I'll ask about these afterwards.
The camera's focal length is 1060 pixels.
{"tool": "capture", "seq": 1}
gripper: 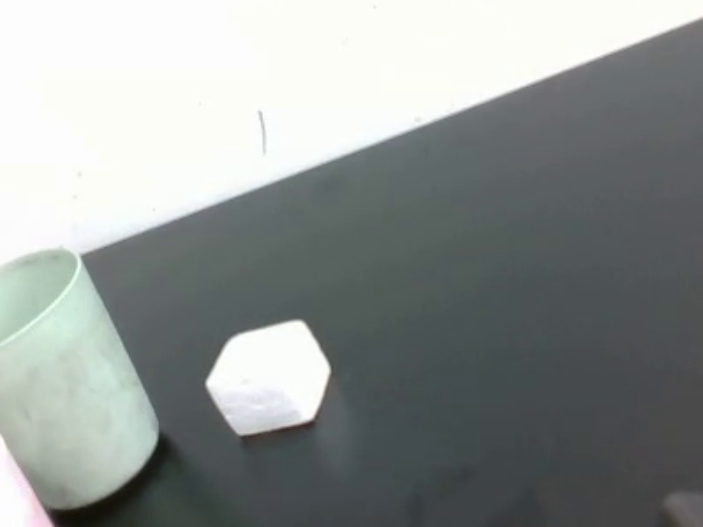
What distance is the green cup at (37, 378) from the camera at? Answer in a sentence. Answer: I'd estimate 38.3 cm.
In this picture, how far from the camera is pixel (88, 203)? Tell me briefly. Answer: Close to 66.6 cm.
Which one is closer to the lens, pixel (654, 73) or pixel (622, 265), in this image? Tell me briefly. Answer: Pixel (622, 265), by the look of it.
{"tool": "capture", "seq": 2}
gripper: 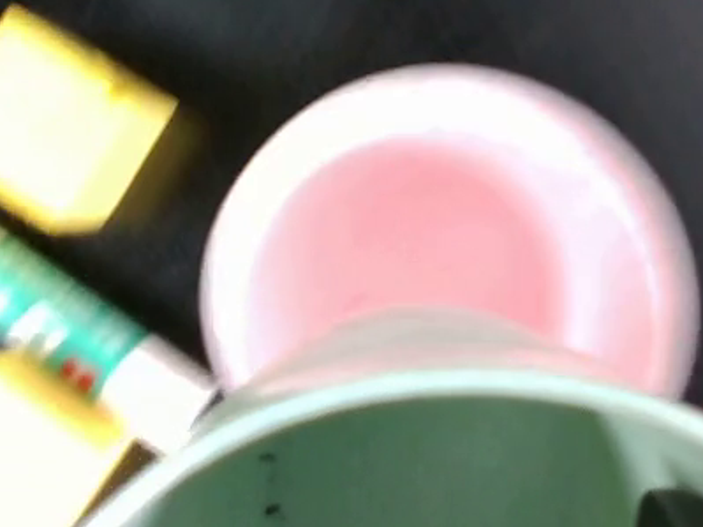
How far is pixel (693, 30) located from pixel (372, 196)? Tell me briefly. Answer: Around 8.6 cm.
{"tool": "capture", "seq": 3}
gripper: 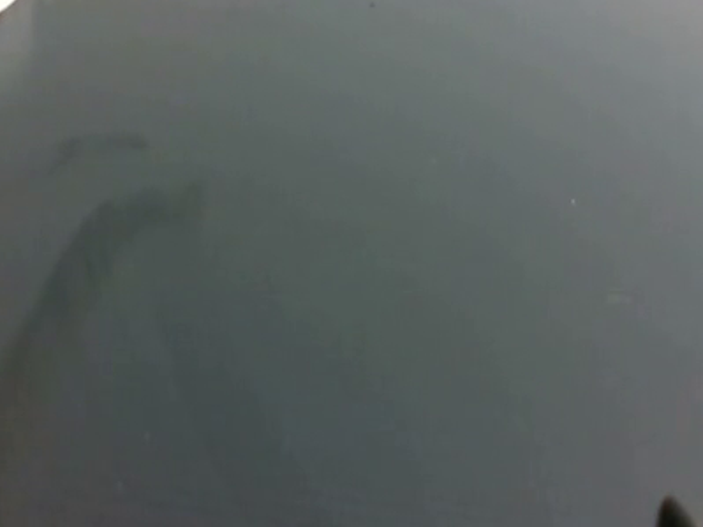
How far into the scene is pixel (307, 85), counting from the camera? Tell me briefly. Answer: 33.9 cm from the camera.
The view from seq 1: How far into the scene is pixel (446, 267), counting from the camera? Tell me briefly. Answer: Roughly 44.6 cm from the viewpoint.
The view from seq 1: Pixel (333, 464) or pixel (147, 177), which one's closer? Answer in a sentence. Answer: Pixel (333, 464) is closer.
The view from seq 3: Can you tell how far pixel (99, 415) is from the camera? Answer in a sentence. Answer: Pixel (99, 415) sits about 22.1 cm away.
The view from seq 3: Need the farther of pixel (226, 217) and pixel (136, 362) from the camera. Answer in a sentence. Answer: Pixel (226, 217) lies farther out.
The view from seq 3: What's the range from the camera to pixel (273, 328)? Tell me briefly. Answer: Somewhere near 25.2 cm.
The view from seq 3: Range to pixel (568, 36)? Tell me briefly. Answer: Maybe 40.3 cm.
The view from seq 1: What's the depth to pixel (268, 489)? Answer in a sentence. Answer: The depth is 36.9 cm.
